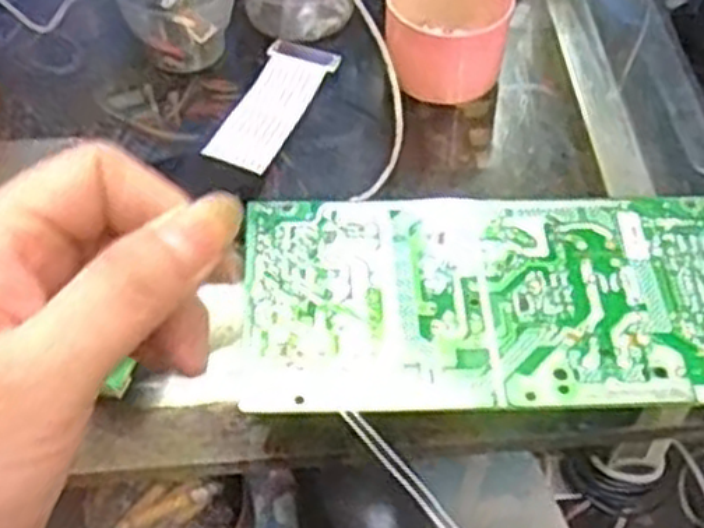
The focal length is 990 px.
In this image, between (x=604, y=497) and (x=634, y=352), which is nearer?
(x=634, y=352)

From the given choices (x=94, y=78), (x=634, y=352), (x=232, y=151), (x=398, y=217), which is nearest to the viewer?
(x=634, y=352)

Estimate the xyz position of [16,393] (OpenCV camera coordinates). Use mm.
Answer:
(-75, 29, 222)

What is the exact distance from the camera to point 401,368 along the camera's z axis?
1.281 feet

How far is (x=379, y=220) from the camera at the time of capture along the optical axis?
44.4 centimetres

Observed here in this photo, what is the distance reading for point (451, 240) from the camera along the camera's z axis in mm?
438

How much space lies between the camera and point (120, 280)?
23.9 centimetres

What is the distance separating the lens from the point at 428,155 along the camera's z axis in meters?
0.59

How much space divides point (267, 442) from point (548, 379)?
0.12m

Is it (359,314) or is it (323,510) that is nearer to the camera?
(359,314)

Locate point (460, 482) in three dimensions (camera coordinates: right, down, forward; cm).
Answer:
(5.8, 11.6, 52.4)

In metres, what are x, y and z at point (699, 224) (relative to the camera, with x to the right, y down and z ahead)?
(0.159, -0.018, 0.450)

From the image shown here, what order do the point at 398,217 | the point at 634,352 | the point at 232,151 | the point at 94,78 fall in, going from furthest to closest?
the point at 94,78
the point at 232,151
the point at 398,217
the point at 634,352

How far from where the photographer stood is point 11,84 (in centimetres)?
53.5

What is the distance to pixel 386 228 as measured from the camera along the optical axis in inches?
17.36

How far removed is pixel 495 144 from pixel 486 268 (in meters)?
0.20

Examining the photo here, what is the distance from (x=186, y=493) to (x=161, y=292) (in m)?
0.28

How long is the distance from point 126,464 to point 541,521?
0.23 metres

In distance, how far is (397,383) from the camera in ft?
1.26

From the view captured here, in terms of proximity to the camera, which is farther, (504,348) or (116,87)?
(116,87)

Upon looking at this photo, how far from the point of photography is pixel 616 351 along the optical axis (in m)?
0.40

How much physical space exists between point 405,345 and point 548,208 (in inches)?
4.21

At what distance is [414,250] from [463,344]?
5.4 centimetres
